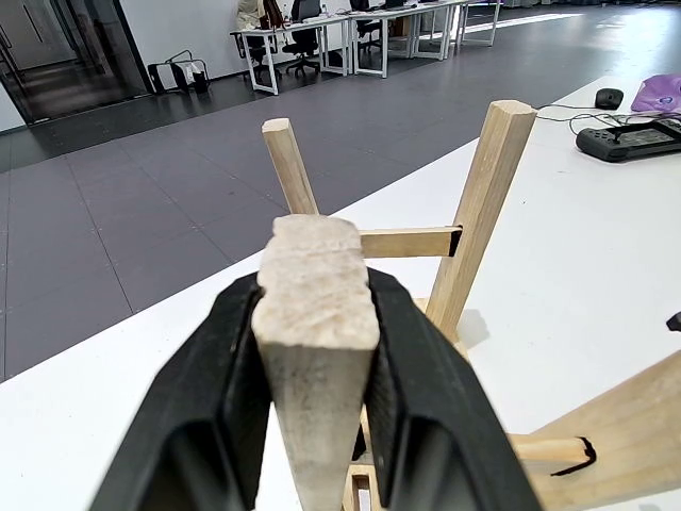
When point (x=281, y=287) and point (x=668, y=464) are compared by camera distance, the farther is point (x=668, y=464).
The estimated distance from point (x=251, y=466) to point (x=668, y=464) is 163 mm.
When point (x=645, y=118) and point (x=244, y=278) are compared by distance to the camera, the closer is point (x=244, y=278).
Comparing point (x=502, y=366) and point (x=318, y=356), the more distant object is point (x=502, y=366).
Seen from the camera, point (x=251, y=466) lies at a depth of 66 mm.
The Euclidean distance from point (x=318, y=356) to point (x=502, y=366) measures 325 mm.
